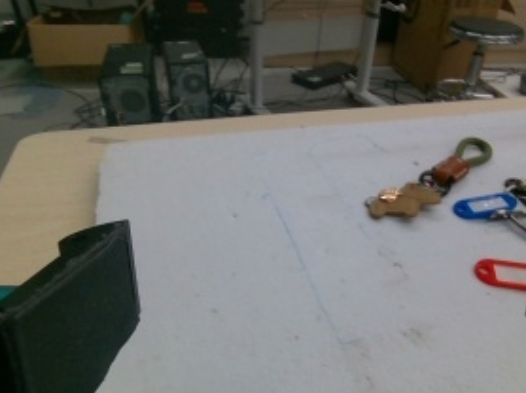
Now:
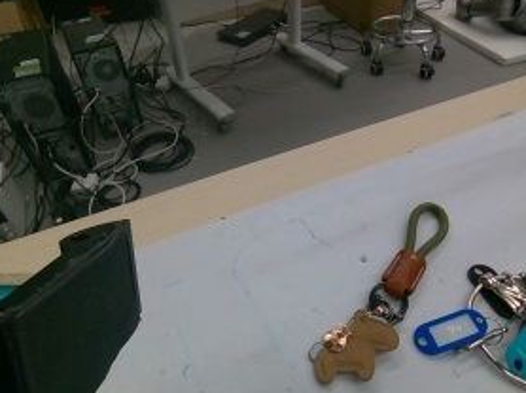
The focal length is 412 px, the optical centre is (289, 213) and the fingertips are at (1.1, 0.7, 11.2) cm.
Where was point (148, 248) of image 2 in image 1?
[241, 133]
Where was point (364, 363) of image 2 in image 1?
[410, 208]
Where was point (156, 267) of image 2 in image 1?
[246, 142]
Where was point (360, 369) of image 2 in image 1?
[406, 210]
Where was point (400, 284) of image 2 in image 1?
[445, 172]
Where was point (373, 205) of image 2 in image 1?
[428, 136]
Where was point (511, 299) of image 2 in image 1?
out of view
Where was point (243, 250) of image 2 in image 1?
[317, 144]
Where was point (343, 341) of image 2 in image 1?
[394, 197]
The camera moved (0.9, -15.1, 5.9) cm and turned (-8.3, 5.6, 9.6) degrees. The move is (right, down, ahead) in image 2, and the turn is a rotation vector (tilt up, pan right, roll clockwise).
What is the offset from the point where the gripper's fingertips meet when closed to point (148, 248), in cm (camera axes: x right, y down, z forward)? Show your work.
In image 1: (241, 133)
Lens distortion: small
Without the rotation = (241, 133) rotated by (8.3, -5.6, -9.6) degrees = (178, 80)
Shift in y = 80 - 248 = -168 px
Pixels from centre = 80 - 213 = -133 px
Depth = (focal length * move down - pixels from centre * move ahead) / shift = (412 * (-15.1) - (-133) * 5.9) / (-168) = (-6221.2 - (-784.7)) / (-168) = -5436.5 / (-168) = 32.4 cm
Right of the camera = (x - centre x) * depth / focal length = (148 - 289) * 32.4 / 412 = -11.1 cm
Down from the camera = (y - centre y) * depth / focal length = (248 - 213) * 32.4 / 412 = 2.8 cm
Offset = (right, down, depth) - fingertips = (-11.1, 2.8, 32.4) - (1.1, 0.7, 11.2) = (-12.2, 2.1, 21.2) cm
Would closing now pinch that exact spot? no
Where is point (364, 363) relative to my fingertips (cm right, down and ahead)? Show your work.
In image 1: (410, 208)
Lens distortion: small
Without the rotation = (410, 208) rotated by (8.3, -5.6, -9.6) degrees = (362, 132)
Shift in y = 132 - 363 = -231 px
Pixels from centre = 132 - 213 = -81 px
Depth = (focal length * move down - pixels from centre * move ahead) / shift = (412 * (-15.1) - (-81) * 5.9) / (-231) = (-6221.2 - (-477.9)) / (-231) = -5743.3 / (-231) = 24.9 cm
Right of the camera = (x - centre x) * depth / focal length = (364 - 289) * 24.9 / 412 = 4.5 cm
Down from the camera = (y - centre y) * depth / focal length = (363 - 213) * 24.9 / 412 = 9.1 cm
Offset = (right, down, depth) - fingertips = (4.5, 9.1, 24.9) - (1.1, 0.7, 11.2) = (3.4, 8.4, 13.7) cm
Would closing now pinch that exact spot? no
